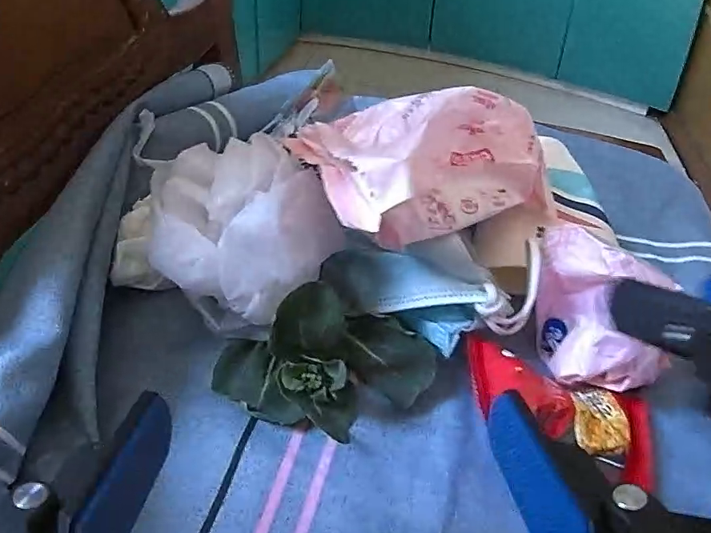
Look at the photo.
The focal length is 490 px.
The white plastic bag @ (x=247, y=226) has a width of 2.6 inches.
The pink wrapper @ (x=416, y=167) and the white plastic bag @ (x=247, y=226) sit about 2.5 inches from each other.
